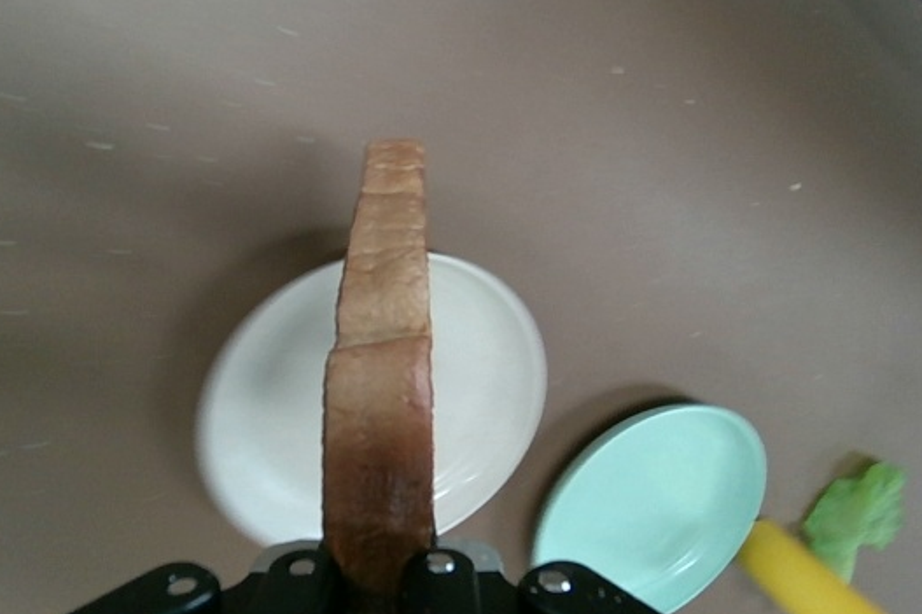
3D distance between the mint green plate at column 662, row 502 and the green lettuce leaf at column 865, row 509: 22.8 cm
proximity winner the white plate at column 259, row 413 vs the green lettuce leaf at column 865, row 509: The white plate
